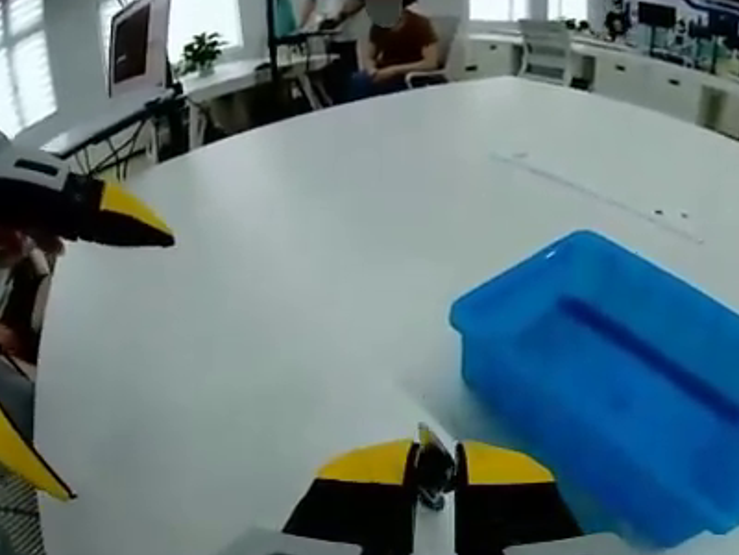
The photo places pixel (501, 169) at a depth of 0.435 m.
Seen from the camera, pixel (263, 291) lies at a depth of 0.302 m.
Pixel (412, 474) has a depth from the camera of 0.085 m.
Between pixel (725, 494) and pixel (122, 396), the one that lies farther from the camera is pixel (122, 396).
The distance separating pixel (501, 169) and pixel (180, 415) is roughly 0.414 m.
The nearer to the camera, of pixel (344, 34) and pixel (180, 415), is pixel (180, 415).
